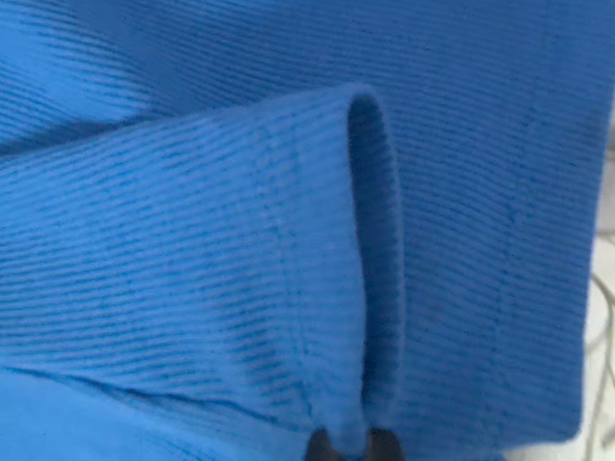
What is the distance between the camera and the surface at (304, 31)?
That's 13.0 cm.
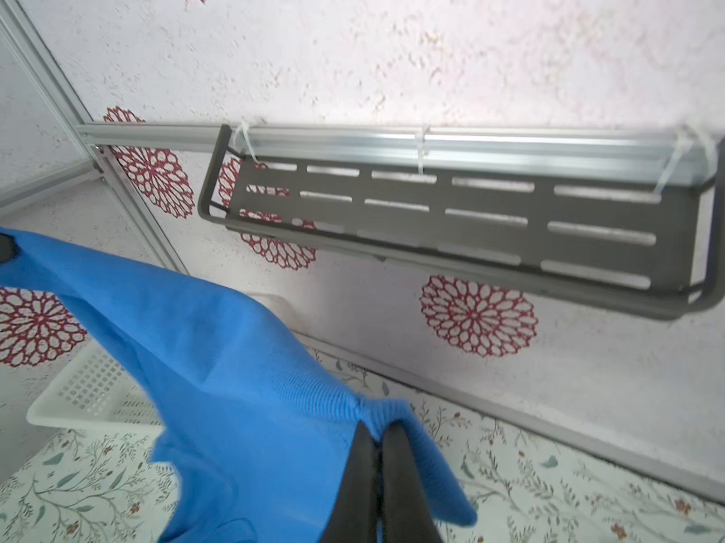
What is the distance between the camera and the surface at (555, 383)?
That's 44.9 cm.
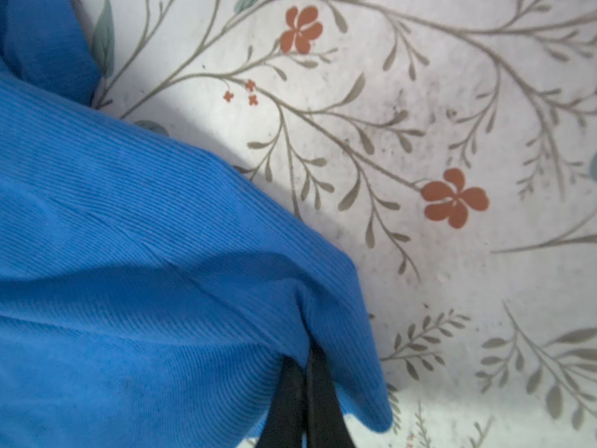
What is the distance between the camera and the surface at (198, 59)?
That's 10.2 cm.
